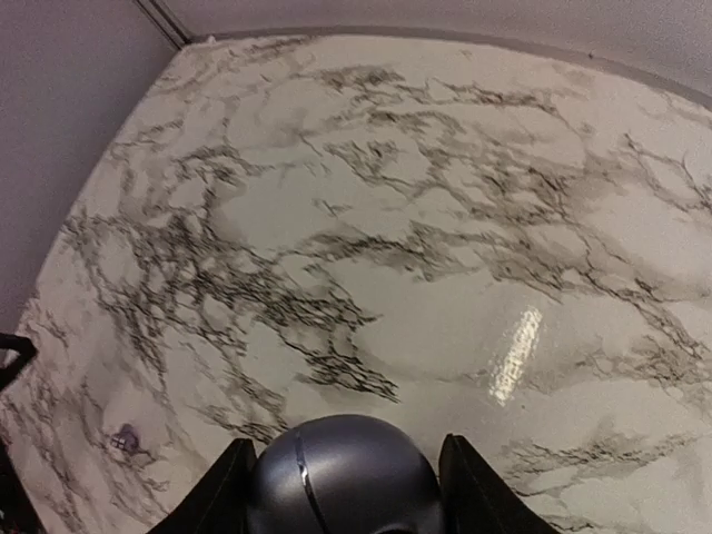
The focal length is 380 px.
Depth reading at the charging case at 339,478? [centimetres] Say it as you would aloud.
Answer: Seven centimetres
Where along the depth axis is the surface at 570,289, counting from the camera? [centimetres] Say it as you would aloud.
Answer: Twenty-two centimetres
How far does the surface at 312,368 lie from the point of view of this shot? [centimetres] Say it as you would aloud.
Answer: Twenty-six centimetres
